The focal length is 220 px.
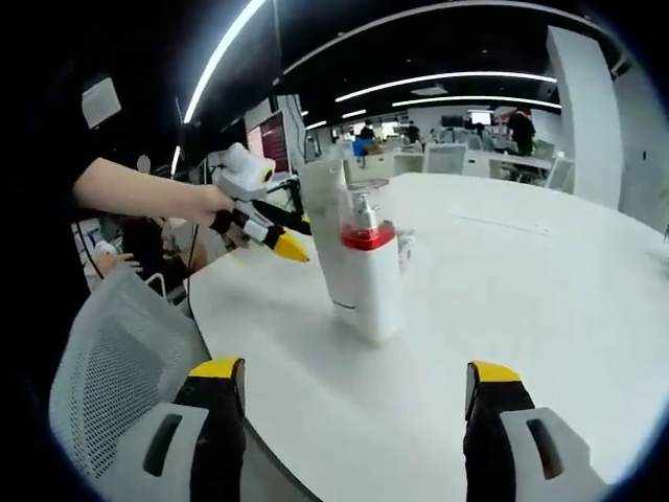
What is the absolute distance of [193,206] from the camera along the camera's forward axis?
265mm

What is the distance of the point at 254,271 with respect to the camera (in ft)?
1.436

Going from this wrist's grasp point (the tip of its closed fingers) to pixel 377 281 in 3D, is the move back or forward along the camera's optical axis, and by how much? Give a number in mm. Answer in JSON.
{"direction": "forward", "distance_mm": 54}

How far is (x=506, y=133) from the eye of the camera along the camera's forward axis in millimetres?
3168

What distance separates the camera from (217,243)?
1.631 m

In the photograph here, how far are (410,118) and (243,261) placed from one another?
572.1 centimetres

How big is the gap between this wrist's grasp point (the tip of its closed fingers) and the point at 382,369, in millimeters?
96

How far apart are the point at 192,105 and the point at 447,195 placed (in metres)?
4.111

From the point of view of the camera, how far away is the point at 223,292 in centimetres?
38.6

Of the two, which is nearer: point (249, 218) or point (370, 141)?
point (249, 218)

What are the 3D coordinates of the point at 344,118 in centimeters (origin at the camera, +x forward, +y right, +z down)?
(479.3, -8.9, -361.3)

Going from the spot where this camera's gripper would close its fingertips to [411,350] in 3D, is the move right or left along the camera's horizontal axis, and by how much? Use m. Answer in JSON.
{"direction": "right", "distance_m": 0.056}

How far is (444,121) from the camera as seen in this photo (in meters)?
4.223

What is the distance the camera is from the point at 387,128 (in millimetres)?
4813

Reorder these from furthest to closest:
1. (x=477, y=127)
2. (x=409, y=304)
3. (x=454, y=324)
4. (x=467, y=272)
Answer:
(x=477, y=127)
(x=467, y=272)
(x=409, y=304)
(x=454, y=324)

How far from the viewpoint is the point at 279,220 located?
347mm

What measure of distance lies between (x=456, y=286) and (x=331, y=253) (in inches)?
7.50

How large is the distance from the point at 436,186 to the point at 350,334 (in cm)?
75.7

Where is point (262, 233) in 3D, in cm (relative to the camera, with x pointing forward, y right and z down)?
(28.4, -11.6, -3.7)

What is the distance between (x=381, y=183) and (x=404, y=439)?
209mm

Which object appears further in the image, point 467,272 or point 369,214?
point 467,272

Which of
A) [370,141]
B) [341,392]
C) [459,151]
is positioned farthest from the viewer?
[370,141]

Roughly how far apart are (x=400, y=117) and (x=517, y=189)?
518.4 centimetres

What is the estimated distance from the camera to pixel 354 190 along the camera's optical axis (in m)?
0.162

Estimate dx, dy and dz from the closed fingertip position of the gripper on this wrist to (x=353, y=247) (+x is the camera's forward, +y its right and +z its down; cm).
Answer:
(4.8, -0.7, -6.6)

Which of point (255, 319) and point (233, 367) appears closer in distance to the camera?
point (233, 367)

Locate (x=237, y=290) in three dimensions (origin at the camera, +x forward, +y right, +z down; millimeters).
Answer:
(385, -211, 57)
